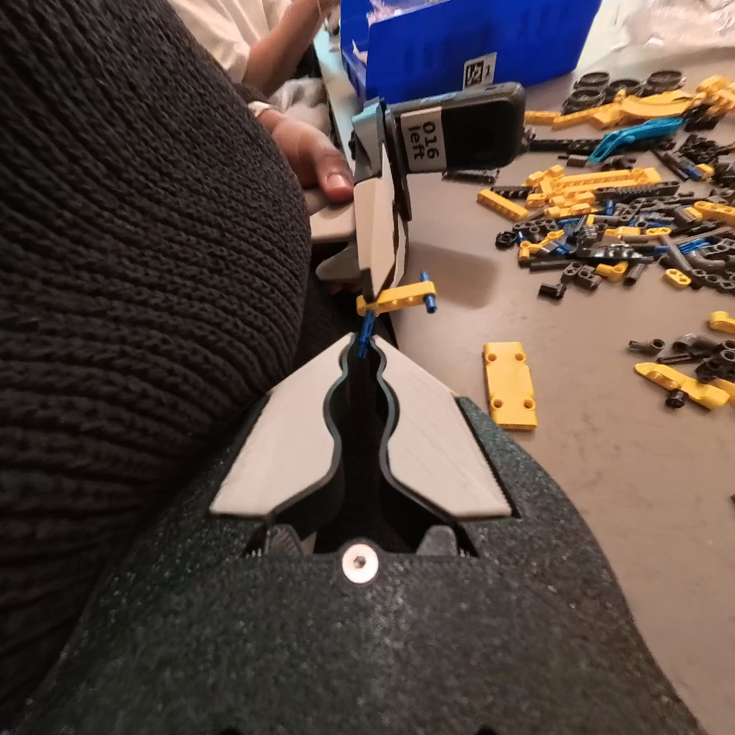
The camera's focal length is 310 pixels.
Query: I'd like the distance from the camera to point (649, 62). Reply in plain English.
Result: Point (649, 62) appears at a camera distance of 38.6 centimeters.
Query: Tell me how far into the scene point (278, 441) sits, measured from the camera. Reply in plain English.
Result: The distance between the lens and point (278, 441) is 8.0 centimeters.
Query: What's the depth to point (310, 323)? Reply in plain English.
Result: Point (310, 323) has a depth from the camera of 18.0 centimeters.
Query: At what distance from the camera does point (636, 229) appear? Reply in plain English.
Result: Point (636, 229) sits 23.0 centimeters from the camera.
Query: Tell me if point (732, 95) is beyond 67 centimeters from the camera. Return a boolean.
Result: False
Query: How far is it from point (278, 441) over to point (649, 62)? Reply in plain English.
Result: Point (278, 441) and point (649, 62) sit about 63.0 centimeters from each other.
